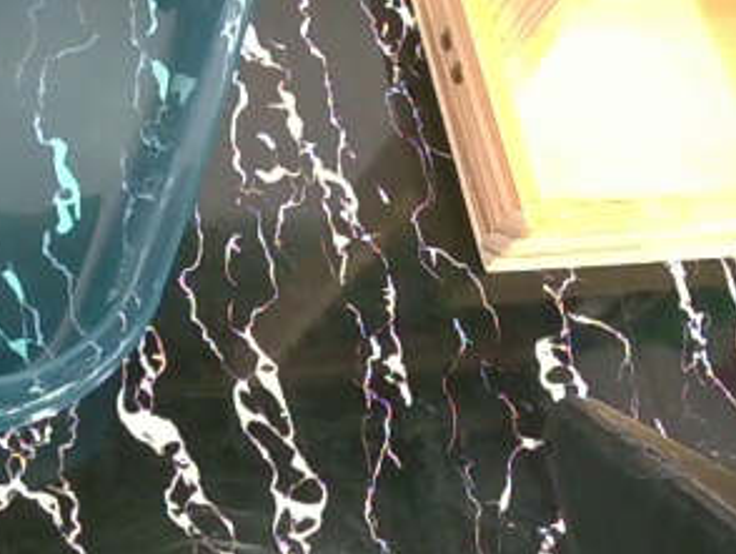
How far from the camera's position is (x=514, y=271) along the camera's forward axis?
54.2 centimetres

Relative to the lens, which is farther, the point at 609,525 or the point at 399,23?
the point at 399,23

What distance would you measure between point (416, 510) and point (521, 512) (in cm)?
5.6

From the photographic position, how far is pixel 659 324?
0.562m

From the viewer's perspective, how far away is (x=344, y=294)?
500 millimetres

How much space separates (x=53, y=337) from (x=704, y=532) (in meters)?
0.383

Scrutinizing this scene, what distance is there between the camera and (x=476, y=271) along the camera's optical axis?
1.751 ft

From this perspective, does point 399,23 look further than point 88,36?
Yes

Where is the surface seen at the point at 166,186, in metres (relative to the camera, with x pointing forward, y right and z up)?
(0.404, -0.085, 0.038)

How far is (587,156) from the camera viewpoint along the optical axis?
0.584m

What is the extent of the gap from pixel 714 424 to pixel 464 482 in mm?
157

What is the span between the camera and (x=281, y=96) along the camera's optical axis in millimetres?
535

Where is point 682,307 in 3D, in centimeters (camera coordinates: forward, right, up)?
(57.2, 17.8, -1.7)

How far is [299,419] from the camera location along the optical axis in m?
0.466

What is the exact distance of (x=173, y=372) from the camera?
1.487 ft

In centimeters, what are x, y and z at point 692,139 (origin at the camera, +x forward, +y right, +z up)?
(61.9, 19.8, 8.5)

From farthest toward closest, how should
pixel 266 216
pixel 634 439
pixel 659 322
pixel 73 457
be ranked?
pixel 659 322 → pixel 266 216 → pixel 73 457 → pixel 634 439

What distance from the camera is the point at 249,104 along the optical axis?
527 millimetres

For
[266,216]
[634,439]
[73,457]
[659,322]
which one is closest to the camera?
[634,439]

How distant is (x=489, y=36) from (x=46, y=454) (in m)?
0.312

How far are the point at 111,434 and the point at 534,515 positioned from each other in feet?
0.691

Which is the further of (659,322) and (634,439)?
(659,322)

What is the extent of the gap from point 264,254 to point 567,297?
0.171 metres
